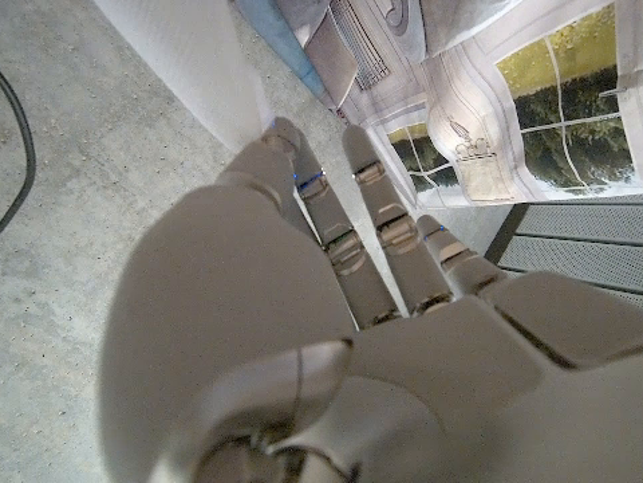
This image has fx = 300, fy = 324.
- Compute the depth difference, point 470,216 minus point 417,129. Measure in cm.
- 63.9 cm
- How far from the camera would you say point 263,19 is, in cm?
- 76.2 cm
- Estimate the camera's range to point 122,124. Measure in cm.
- 68.5 cm
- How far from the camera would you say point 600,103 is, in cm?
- 40.6 cm
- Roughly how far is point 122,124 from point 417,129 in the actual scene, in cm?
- 67.3 cm
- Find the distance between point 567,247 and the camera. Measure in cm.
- 122.2 cm
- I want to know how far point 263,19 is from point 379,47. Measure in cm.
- 31.8 cm
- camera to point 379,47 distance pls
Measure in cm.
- 64.6 cm
